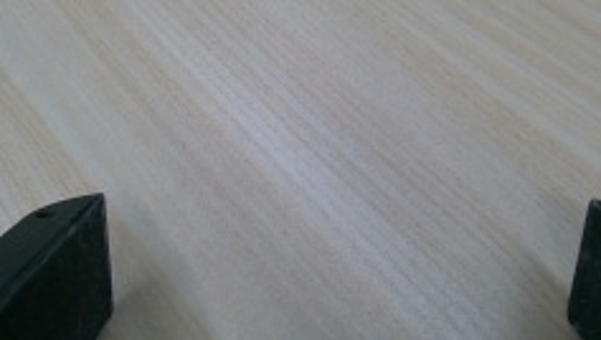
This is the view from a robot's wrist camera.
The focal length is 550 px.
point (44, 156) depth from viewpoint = 11.5cm
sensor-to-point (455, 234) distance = 10.8cm
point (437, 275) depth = 10.4cm
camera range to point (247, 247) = 10.6cm
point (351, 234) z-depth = 10.8cm
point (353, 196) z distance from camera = 11.2cm
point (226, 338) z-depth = 9.7cm
